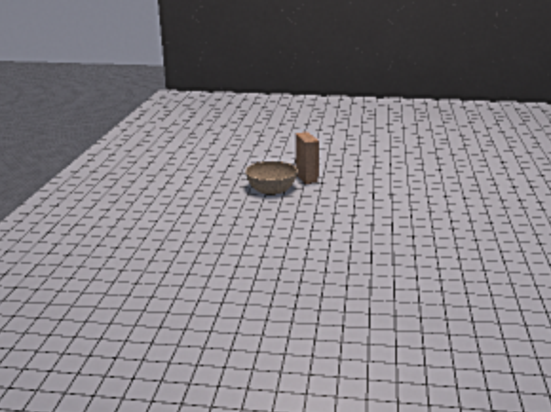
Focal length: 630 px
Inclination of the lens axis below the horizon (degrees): 25
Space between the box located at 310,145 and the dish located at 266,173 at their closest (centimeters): 1
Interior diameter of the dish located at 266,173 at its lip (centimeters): 6
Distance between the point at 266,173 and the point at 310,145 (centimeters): 7
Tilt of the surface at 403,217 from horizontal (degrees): 0
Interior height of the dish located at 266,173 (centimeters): 2
